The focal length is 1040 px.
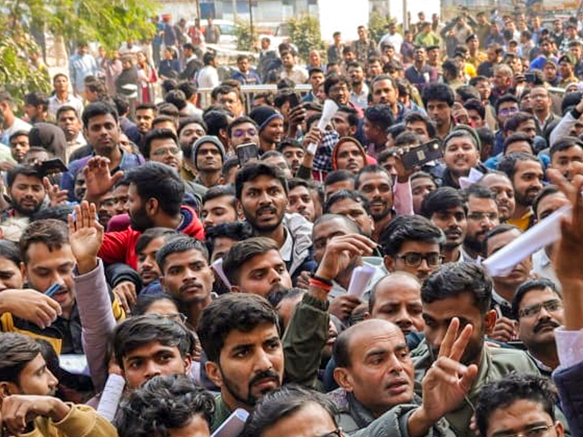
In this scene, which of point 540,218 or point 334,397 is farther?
point 540,218

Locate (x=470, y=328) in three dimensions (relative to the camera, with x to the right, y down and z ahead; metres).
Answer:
(0.56, 0.35, 3.23)

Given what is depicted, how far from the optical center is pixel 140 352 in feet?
14.1

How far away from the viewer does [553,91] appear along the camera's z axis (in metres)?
14.1

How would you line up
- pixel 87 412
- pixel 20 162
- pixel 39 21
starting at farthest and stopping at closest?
pixel 39 21
pixel 20 162
pixel 87 412

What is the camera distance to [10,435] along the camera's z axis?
4128 mm

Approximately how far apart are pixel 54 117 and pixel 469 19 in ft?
56.8

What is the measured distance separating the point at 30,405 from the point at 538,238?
7.81 ft

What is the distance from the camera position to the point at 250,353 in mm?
4257

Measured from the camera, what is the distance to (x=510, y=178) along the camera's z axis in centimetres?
786

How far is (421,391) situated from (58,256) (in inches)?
99.4

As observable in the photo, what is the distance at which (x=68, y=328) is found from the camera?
5.56m

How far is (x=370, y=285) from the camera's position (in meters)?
5.24

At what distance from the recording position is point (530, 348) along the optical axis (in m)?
4.78

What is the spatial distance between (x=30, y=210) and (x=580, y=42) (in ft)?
58.0

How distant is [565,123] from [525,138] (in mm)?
415

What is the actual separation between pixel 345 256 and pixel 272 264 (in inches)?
44.3

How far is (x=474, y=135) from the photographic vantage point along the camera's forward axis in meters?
9.18

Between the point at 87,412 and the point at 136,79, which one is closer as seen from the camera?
the point at 87,412

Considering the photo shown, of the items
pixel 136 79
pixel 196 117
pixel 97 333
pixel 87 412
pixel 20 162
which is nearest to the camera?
pixel 87 412

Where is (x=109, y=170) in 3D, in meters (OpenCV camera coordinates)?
(-1.34, -0.36, 8.23)

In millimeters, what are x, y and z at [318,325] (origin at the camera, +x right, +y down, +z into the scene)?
(122, 465, 4544)

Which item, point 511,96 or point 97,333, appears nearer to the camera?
point 97,333
